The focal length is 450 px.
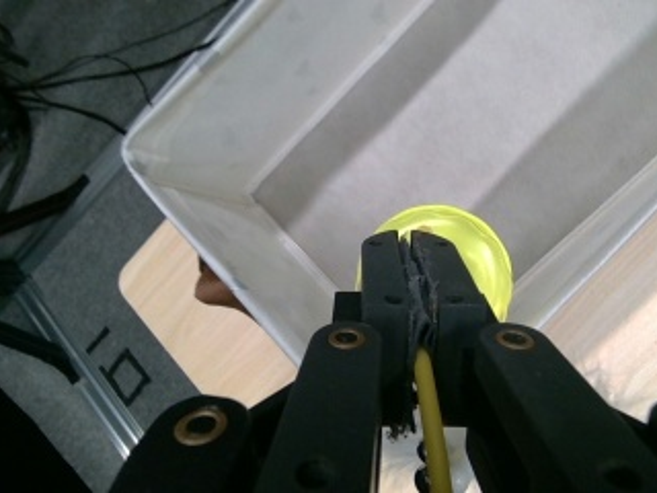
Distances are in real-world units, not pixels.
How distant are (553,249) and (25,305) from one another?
4.929ft

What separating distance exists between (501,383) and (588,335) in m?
0.40

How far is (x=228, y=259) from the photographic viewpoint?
1.019ft

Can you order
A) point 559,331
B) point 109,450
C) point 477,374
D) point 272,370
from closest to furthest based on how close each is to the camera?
point 477,374
point 559,331
point 272,370
point 109,450

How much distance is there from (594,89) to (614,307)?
205mm

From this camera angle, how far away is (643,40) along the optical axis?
387 mm

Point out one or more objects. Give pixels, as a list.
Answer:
- yellow toy (479,247)
- box (241,235)
- cord (428,401)

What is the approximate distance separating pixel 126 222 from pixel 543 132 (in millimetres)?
1199

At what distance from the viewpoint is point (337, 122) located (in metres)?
0.47

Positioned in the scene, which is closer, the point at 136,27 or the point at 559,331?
the point at 559,331

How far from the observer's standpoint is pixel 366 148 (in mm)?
461

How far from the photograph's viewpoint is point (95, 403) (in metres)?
1.31

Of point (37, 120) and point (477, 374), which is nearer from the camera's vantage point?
point (477, 374)

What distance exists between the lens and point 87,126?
4.553 ft

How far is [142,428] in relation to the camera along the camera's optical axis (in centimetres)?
126.5

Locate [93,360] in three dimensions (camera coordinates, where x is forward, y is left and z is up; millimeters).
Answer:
(1326, 668, -326)

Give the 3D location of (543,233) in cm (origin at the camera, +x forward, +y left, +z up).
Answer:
(40.5, -20.3, 1.3)

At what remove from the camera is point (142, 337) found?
1283 millimetres
